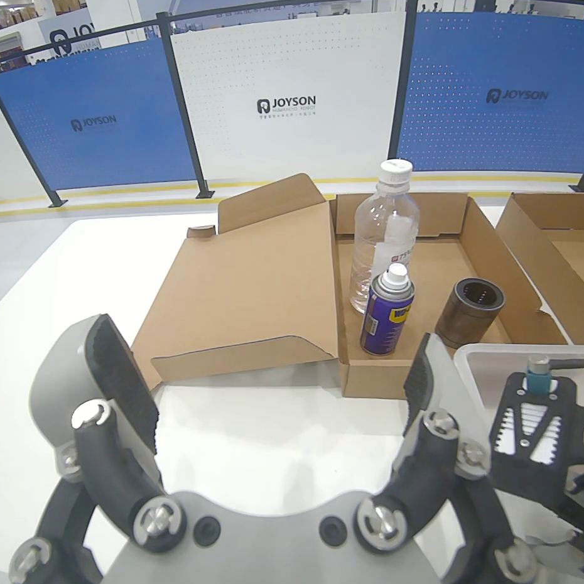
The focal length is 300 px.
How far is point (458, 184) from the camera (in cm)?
219.2
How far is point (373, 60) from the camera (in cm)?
178.4
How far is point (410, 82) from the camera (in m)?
1.840
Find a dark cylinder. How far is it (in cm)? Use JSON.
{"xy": [475, 302], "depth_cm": 33.2}
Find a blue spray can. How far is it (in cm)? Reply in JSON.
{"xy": [391, 295], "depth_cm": 28.8}
